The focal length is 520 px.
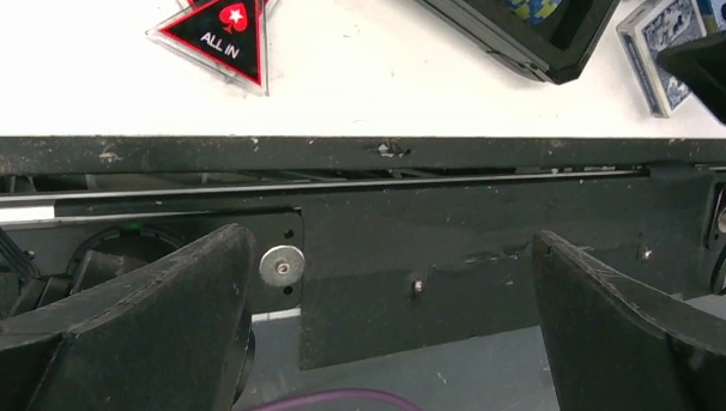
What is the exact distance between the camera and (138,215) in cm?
31.2

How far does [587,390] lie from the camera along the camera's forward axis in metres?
0.100

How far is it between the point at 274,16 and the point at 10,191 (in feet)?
0.576

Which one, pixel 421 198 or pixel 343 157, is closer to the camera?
pixel 343 157

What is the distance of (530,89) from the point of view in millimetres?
376

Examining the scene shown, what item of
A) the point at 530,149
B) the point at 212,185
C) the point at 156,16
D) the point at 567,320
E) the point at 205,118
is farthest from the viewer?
the point at 530,149

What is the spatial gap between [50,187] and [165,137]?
0.231 feet

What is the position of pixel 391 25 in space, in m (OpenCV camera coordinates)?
(0.018, -0.115, 0.327)

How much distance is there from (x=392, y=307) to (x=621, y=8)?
29.1 centimetres

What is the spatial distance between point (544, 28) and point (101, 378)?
311mm

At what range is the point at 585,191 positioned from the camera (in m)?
0.425

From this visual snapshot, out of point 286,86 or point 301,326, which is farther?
point 301,326

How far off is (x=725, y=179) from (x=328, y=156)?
0.407m

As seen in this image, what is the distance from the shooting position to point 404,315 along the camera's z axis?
1.310ft

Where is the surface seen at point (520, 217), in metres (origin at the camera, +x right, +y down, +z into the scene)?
(0.128, 0.010, 0.411)

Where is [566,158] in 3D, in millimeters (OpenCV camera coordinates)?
(167, -38, 413)

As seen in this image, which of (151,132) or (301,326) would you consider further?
(301,326)

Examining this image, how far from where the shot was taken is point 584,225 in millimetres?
437

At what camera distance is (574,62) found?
0.322m

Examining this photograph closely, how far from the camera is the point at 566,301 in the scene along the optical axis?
11.3 cm

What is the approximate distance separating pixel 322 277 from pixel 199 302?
0.820ft

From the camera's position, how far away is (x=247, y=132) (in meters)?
0.319

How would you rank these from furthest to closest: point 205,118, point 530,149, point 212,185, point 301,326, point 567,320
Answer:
point 530,149
point 301,326
point 212,185
point 205,118
point 567,320
